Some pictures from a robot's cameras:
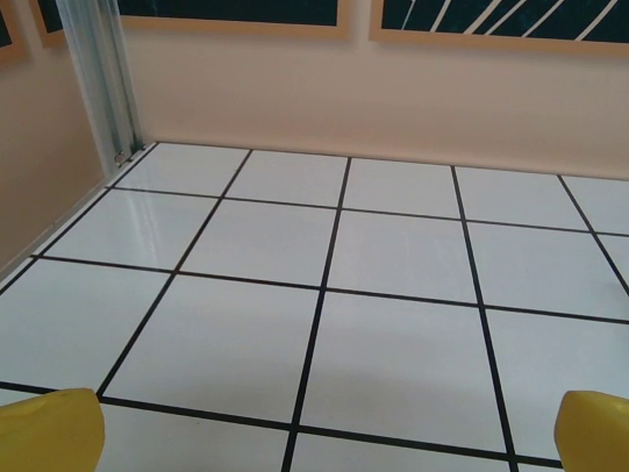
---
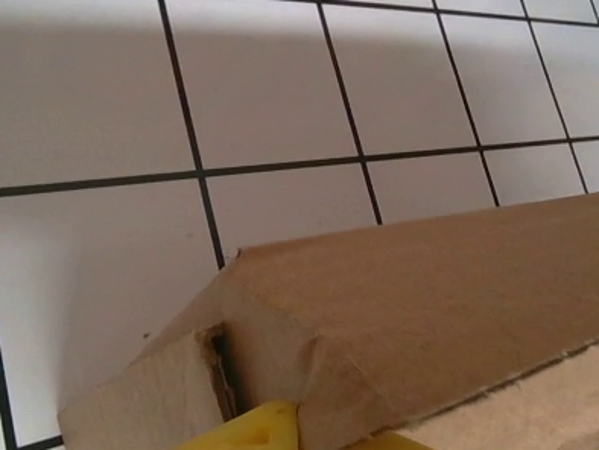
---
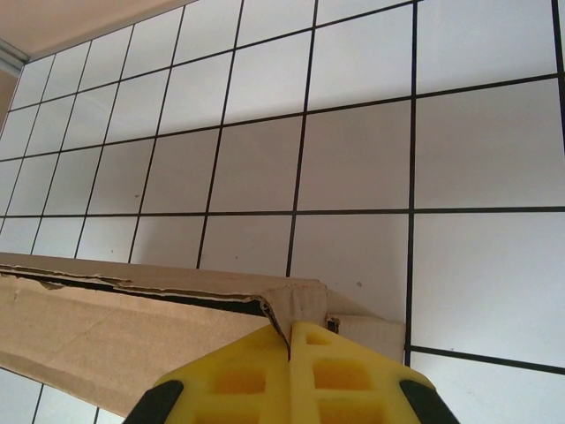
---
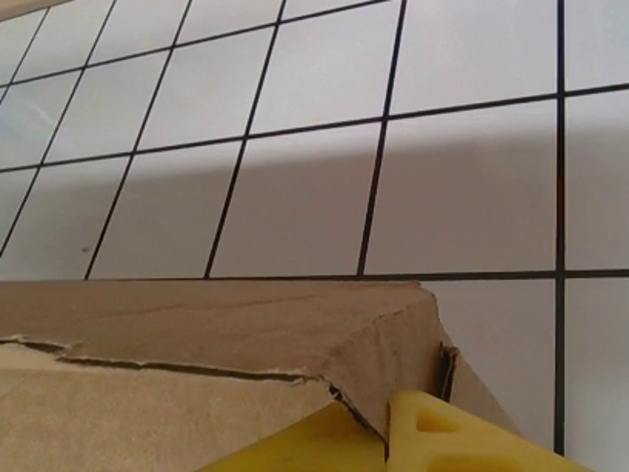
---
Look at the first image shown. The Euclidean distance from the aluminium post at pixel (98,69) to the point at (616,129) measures 51.1 centimetres.
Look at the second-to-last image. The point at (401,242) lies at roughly 26.6 centimetres from the camera.
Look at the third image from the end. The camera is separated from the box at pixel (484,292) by 11.5 centimetres.
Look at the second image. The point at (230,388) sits 11.7 centimetres from the camera.
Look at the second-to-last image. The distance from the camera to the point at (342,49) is 33.8 centimetres.
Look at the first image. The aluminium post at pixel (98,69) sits 45.8 centimetres from the camera.
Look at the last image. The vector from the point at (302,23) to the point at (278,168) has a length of 12.1 centimetres.
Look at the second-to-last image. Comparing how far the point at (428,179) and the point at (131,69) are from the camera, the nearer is the point at (428,179).
